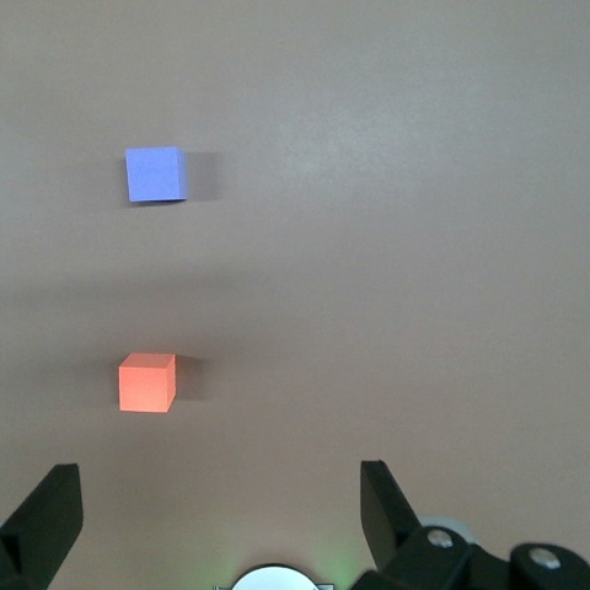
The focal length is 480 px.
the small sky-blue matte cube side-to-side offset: 10 cm to the left
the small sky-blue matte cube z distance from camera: 55 cm
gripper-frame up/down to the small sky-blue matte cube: 16 cm up
